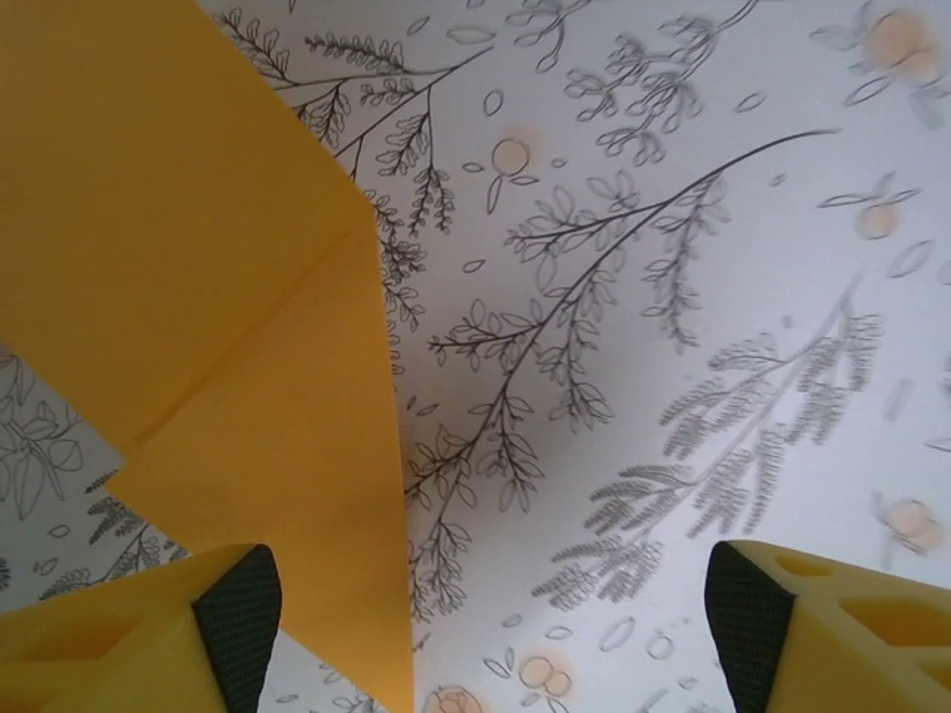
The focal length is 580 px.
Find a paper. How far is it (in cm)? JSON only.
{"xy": [223, 297], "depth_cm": 14.1}
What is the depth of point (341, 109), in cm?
14.3
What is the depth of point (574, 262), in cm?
14.2
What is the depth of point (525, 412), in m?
0.145
